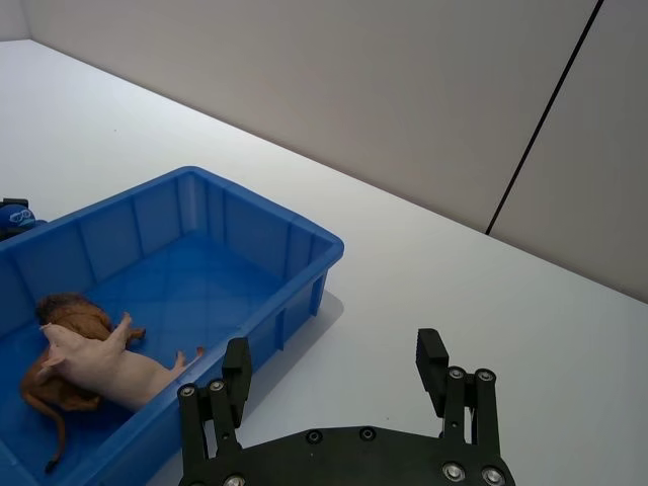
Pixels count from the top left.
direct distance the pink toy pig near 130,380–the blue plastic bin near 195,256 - 6.1 inches
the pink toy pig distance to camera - 9.3 inches
